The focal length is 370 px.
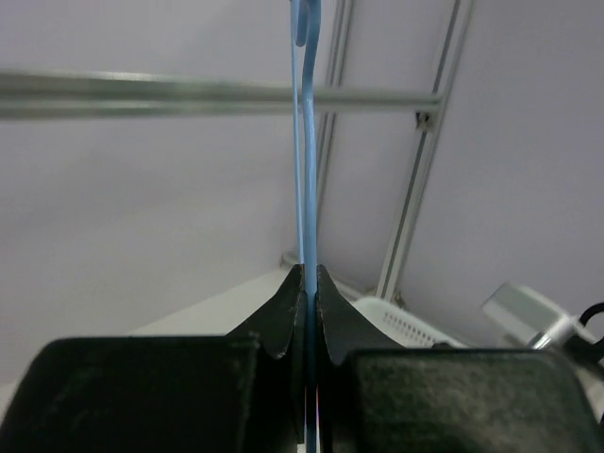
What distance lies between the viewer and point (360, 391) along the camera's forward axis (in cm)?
3.2

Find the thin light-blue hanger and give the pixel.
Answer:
(309,170)

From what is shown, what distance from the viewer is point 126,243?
0.658 m

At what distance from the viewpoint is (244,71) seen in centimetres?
70.5

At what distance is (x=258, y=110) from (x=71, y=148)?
33.8cm

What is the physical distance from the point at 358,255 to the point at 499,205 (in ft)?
1.258

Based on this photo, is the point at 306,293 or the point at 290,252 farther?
the point at 290,252

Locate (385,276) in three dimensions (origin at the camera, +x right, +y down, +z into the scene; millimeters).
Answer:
(179, 113, 839)

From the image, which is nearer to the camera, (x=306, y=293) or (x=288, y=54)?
(x=306, y=293)

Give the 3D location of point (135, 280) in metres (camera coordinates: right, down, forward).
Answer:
(-0.327, 0.102, 0.700)

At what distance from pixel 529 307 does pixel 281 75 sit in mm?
715

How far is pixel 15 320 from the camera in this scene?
56.4 centimetres

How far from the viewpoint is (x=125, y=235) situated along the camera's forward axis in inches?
25.56

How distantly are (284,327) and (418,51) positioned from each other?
805 mm

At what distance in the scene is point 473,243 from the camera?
2.516ft

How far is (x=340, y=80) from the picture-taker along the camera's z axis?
884 millimetres

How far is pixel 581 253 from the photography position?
0.647m

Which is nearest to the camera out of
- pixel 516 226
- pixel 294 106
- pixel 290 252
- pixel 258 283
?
pixel 294 106
